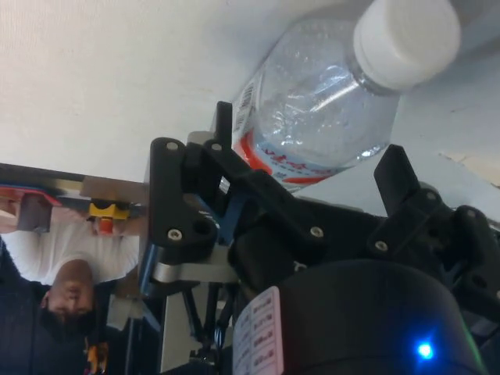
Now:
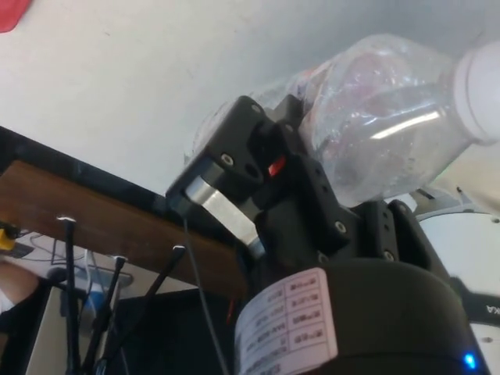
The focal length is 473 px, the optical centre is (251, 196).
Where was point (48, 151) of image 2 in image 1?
hidden
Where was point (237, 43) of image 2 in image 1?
[215, 106]
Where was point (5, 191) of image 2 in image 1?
[95, 186]
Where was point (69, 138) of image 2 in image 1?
[109, 171]
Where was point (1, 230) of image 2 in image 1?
[113, 205]
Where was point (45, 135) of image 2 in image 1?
[88, 171]
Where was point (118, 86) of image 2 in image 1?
[120, 142]
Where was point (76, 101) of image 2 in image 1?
[92, 153]
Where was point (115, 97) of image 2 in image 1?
[124, 148]
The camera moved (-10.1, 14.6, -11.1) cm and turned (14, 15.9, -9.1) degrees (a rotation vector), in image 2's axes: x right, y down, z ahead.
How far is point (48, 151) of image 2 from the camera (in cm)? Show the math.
Match in image 1: hidden, so can't triangulate
Estimated depth ≈ 82.5 cm
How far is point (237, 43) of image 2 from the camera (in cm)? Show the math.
Match in image 1: (215, 106)
Lens distortion: small
Corrected for the turn = (215, 106) rotated by (-14, -15.9, 9.1) degrees = (85, 206)
Shift in y = 206 − 43 = 163 px
Pixels from centre = 206 − 196 = 10 px
Depth = (focal length × move down − pixels from centre × move ahead) ÷ shift = (473 × 14.6 − 10 × (-11.1)) ÷ 163 = (6905.8 − (-111)) ÷ 163 = 7016.8 ÷ 163 = 43.0 cm
